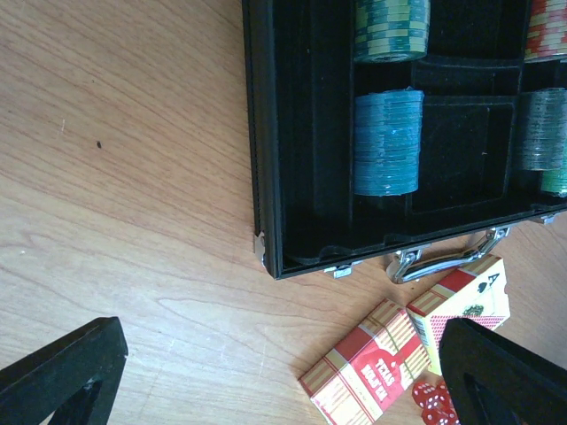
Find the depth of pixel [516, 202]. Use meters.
Approximately 0.261 meters.
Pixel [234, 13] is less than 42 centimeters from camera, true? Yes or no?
yes
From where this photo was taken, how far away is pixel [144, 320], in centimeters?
It's about 18.8 centimeters away.
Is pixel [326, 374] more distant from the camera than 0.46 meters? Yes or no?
no
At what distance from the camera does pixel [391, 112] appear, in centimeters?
Around 18.1 centimeters.
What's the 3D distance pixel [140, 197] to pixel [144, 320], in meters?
My estimate is 0.069 meters.
